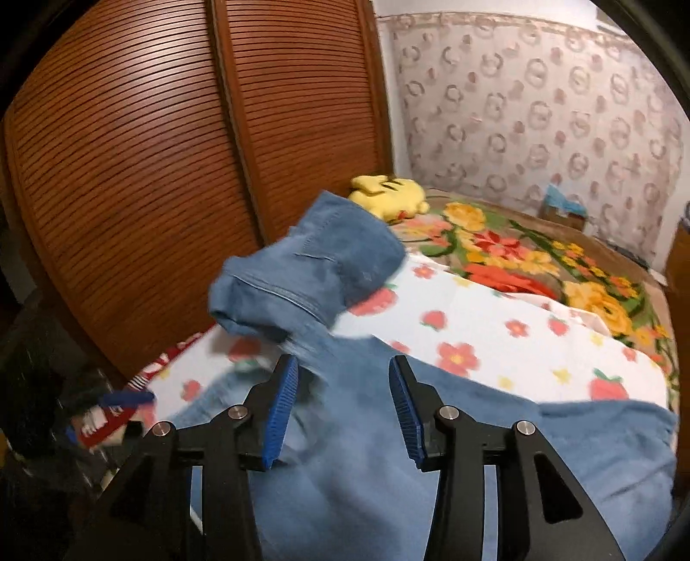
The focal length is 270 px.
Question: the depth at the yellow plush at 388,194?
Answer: Approximately 105.8 cm.

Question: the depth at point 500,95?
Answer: Approximately 124.5 cm.

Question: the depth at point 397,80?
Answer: Approximately 166.3 cm.

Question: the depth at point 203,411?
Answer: Approximately 26.6 cm.

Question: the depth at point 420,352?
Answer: Approximately 30.7 cm.

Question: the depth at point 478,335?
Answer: Approximately 31.1 cm.

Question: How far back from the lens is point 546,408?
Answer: Maybe 20.1 cm.

